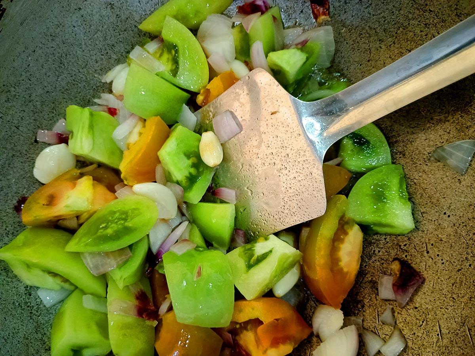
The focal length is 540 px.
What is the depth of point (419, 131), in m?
0.279
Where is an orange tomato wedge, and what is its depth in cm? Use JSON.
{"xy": [144, 152], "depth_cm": 27.7}
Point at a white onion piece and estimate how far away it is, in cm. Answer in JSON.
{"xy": [105, 260], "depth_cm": 26.7}
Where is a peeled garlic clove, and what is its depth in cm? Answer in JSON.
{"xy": [53, 163], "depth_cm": 29.3}
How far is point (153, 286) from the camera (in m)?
0.291
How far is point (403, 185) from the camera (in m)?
0.281
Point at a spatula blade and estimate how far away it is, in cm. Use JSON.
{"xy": [266, 157], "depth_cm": 28.0}
